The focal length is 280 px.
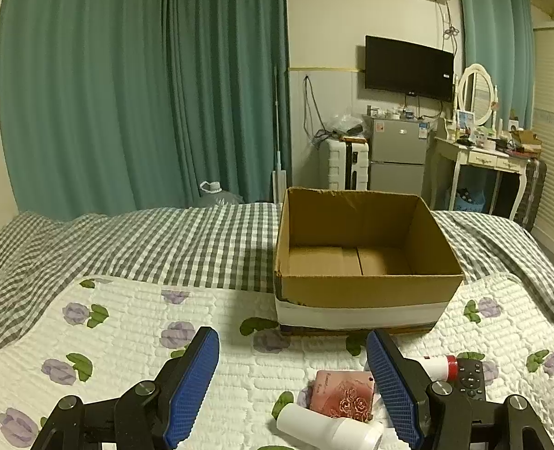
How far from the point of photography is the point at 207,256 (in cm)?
45.6

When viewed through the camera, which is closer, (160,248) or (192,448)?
(192,448)

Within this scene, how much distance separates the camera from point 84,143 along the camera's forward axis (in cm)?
109.6

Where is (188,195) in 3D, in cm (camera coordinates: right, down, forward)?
(-75.5, -25.8, 233.9)

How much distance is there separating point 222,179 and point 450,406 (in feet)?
7.850

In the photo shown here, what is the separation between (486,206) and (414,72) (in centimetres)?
135.5

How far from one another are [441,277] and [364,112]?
200.7 centimetres

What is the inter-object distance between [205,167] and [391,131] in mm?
1482

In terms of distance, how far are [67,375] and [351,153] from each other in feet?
5.804

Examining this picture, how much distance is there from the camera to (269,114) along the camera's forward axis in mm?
2120

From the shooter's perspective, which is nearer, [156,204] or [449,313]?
[449,313]

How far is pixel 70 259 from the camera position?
44.5 centimetres

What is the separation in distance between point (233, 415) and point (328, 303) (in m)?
0.158

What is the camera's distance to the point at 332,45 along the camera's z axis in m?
1.812

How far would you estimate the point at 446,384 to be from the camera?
0.064 meters

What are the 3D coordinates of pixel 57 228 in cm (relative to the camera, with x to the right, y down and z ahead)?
(-60.7, -1.2, 61.5)

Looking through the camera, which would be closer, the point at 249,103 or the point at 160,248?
the point at 160,248

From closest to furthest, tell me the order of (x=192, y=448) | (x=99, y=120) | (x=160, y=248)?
1. (x=192, y=448)
2. (x=160, y=248)
3. (x=99, y=120)

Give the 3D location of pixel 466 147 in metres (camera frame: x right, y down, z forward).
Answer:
(1.275, -0.578, 1.578)

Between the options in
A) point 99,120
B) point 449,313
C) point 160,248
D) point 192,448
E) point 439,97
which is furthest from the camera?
point 439,97

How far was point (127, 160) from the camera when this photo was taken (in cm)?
151.0

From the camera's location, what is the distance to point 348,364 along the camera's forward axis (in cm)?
30.2

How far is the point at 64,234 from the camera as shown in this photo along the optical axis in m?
0.563
